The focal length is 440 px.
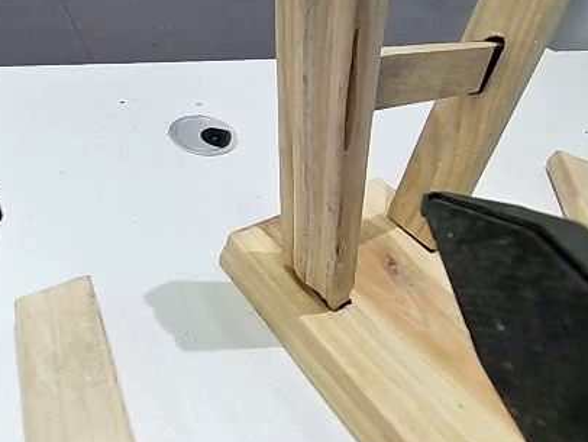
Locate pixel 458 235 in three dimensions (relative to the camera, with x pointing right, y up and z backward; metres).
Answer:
(0.031, -0.003, -0.088)

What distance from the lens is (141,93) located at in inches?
15.38

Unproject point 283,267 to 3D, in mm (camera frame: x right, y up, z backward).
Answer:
(-6, -25, -241)

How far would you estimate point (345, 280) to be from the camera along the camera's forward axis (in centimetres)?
22.0

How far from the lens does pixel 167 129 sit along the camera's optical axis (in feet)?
1.177

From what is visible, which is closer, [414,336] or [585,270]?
[585,270]

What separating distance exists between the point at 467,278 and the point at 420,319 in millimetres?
162

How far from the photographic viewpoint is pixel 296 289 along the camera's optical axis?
23.2 cm

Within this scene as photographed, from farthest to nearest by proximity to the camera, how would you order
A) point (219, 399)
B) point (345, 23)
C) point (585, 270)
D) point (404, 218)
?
1. point (404, 218)
2. point (219, 399)
3. point (345, 23)
4. point (585, 270)

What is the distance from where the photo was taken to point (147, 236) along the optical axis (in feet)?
0.865

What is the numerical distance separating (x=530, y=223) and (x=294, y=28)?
0.115 metres

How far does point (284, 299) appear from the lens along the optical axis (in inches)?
8.90

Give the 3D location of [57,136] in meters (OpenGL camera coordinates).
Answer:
(-0.180, 0.064, -0.313)

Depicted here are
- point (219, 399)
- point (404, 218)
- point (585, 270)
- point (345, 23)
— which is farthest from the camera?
point (404, 218)

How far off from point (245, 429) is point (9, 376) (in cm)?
10.5

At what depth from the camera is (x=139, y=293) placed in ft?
0.757

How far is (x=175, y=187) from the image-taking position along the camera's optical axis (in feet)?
1.006

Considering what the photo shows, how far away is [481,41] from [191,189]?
0.648 feet

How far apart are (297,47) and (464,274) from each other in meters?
0.106

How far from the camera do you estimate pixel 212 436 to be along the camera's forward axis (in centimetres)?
18.7

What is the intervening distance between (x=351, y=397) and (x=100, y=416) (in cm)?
10.7

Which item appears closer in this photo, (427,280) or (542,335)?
(542,335)

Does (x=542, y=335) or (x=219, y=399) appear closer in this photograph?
(x=542, y=335)
